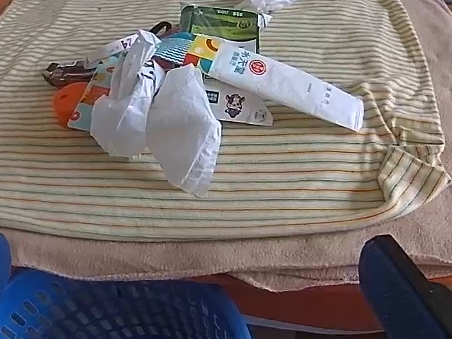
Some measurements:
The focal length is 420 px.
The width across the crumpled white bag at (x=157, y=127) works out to 56 mm.
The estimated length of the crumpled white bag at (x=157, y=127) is 86 mm.
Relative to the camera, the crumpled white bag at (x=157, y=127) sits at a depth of 306 mm.
